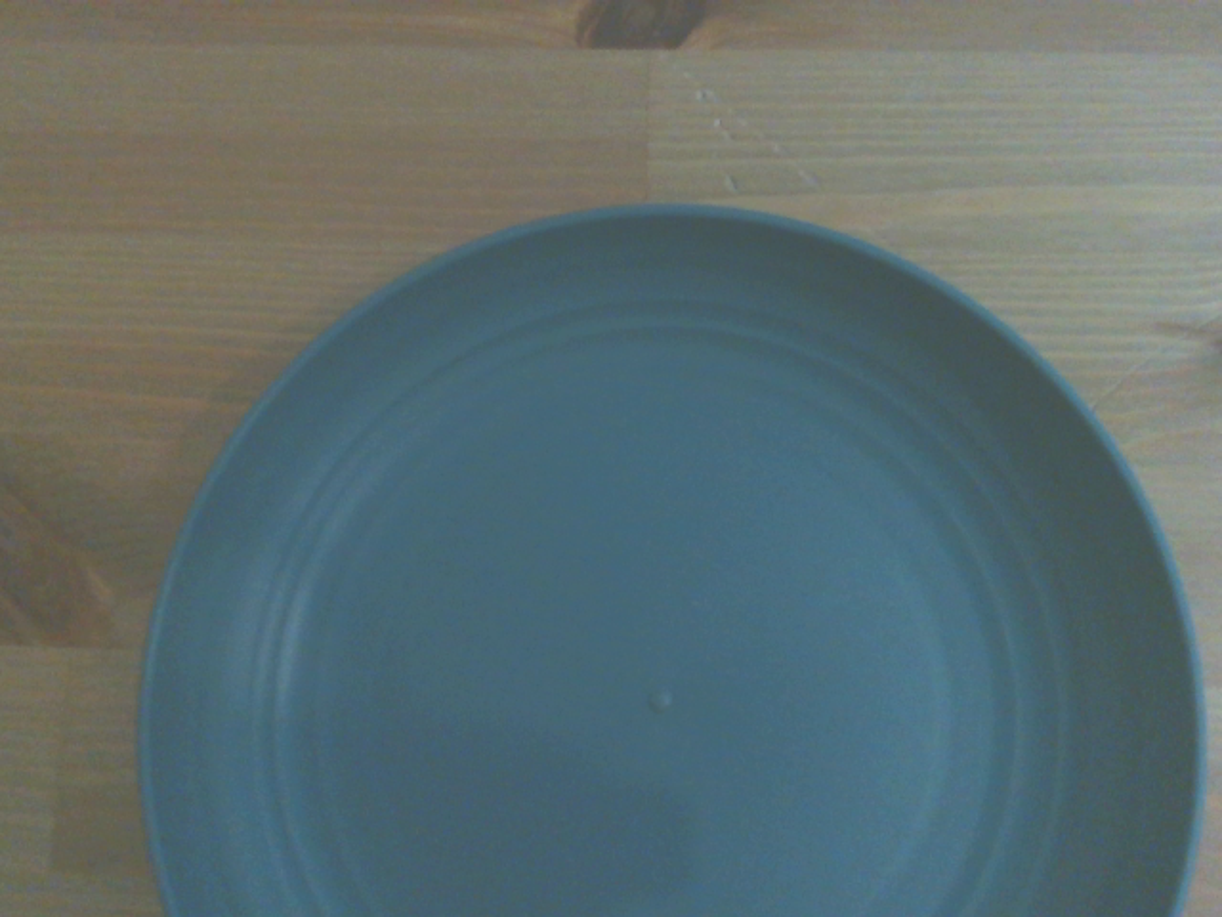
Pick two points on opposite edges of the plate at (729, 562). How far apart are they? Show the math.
Physical size ≈ 19.8 cm
Edge pixels: (170, 562), (1171, 562)
Size in the image = 1171 - 170 = 1001 px
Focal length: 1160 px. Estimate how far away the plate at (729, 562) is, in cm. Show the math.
Depth = focal length · physical size / size in the image = 1160 · 19.8 / 1001 = 22.9 cm
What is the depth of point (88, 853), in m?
0.252
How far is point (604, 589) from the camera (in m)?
0.248
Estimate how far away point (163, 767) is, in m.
0.229
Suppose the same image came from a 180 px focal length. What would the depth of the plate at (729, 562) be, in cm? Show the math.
Depth = focal length · physical size / size in the image = 180 · 19.8 / 1001 = 3.6 cm
